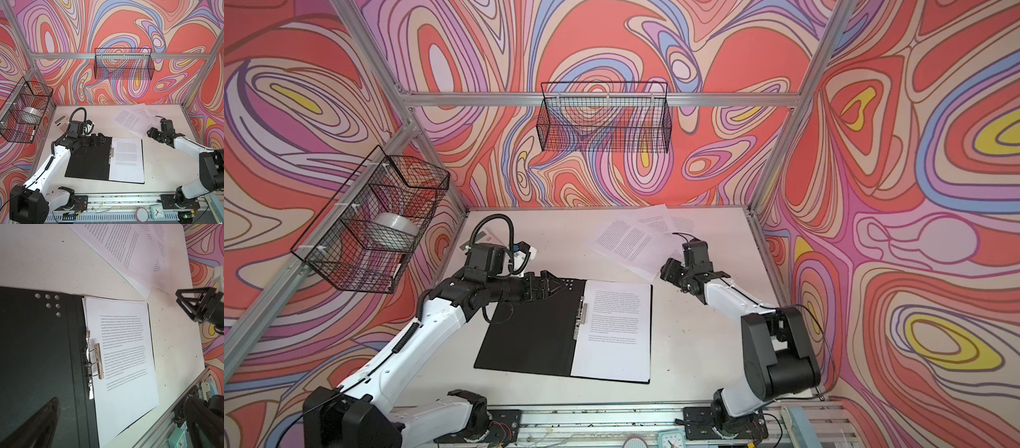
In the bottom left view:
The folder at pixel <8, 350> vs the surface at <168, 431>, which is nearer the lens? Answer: folder at pixel <8, 350>
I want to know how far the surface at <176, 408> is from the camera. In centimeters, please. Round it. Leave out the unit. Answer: 44
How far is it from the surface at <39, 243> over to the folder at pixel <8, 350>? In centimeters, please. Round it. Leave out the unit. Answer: 18
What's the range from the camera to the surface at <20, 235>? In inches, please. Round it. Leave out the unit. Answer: 9
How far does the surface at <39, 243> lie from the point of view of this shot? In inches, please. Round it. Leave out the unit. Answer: 9
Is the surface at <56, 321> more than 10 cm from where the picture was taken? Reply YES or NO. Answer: YES
